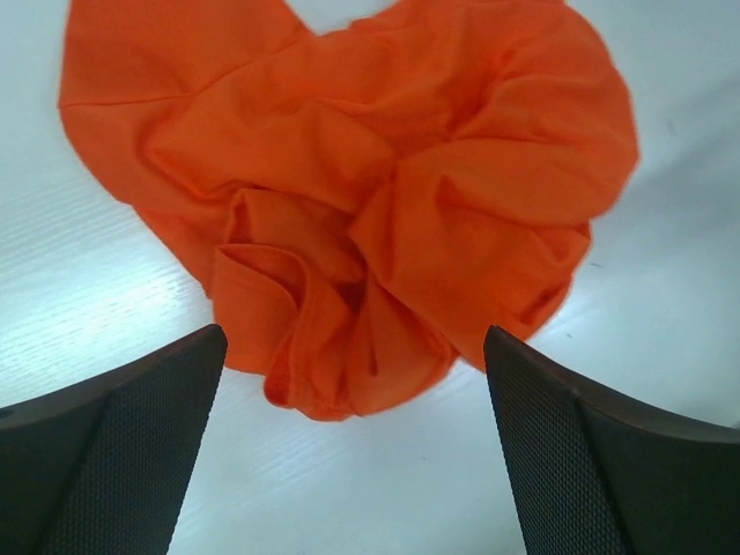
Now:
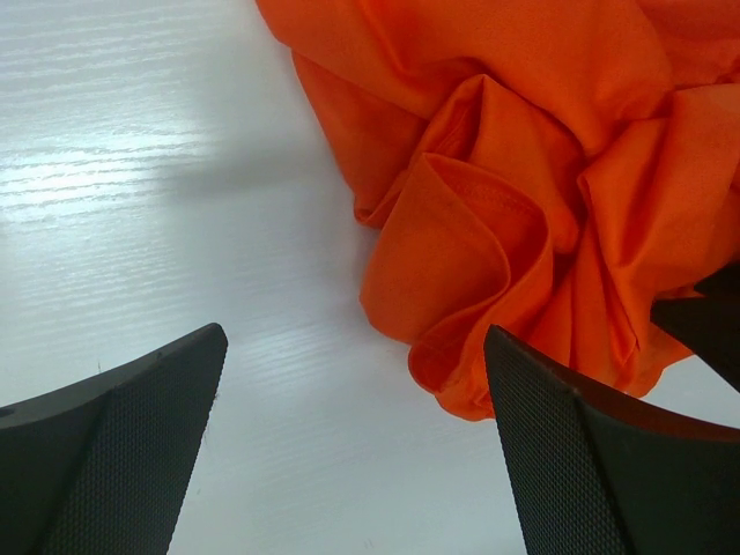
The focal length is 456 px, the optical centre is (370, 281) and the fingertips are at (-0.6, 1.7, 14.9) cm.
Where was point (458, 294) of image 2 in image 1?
[274, 329]
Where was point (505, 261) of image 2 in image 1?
[291, 298]
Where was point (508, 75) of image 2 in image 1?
[268, 182]
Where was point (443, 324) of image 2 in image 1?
[277, 353]
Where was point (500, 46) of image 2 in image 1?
[252, 166]
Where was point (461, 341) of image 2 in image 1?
[287, 362]
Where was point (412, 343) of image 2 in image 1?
[263, 373]
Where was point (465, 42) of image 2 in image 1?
[229, 169]
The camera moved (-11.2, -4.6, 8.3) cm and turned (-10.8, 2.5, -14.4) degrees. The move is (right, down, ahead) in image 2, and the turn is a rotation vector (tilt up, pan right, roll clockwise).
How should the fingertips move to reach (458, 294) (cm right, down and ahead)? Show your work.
Same point in image 1: (274, 329)
Lens distortion: small
Without the rotation = (274, 329) rotated by (10.8, -2.5, 14.4) degrees = (255, 215)
Shift in x = 255 - 458 = -203 px
Pixels from centre = 255 - 370 = -115 px
Depth = (focal length × move right - pixels from centre × move ahead) / shift = (456 × (-11.2) - (-115) × 8.3) / (-203) = (-5107.2 - (-954.5)) / (-203) = -4152.7 / (-203) = 20.5 cm
Right of the camera = (x - centre x) × depth / focal length = (458 - 370) × 20.5 / 456 = 4.0 cm
Down from the camera = (y - centre y) × depth / focal length = (294 - 281) × 20.5 / 456 = 0.6 cm
From the fingertips = (right, down, depth) - fingertips = (4.0, 0.6, 20.5) - (-0.6, 1.7, 14.9) = (4.6, -1.1, 5.6) cm
If I closed now, would that point be between the fingertips? no
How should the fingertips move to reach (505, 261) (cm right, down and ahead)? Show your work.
Same point in image 1: (291, 298)
Lens distortion: small
Without the rotation = (291, 298) rotated by (10.8, -2.5, 14.4) degrees = (278, 189)
Shift in x = 278 - 505 = -227 px
Pixels from centre = 278 - 370 = -92 px
Depth = (focal length × move right - pixels from centre × move ahead) / shift = (456 × (-11.2) - (-92) × 8.3) / (-227) = (-5107.2 - (-763.6)) / (-227) = -4343.6 / (-227) = 19.1 cm
Right of the camera = (x - centre x) × depth / focal length = (505 - 370) × 19.1 / 456 = 5.7 cm
Down from the camera = (y - centre y) × depth / focal length = (261 - 281) × 19.1 / 456 = -0.8 cm
From the fingertips = (right, down, depth) - fingertips = (5.7, -0.8, 19.1) - (-0.6, 1.7, 14.9) = (6.3, -2.5, 4.2) cm
If I closed now, would that point be between the fingertips? no
